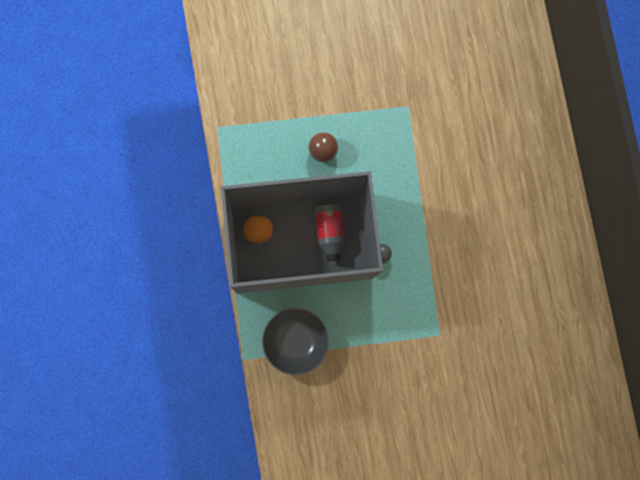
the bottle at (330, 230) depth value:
1.81 metres
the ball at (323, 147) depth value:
1.83 metres
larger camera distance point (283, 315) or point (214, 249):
point (214, 249)
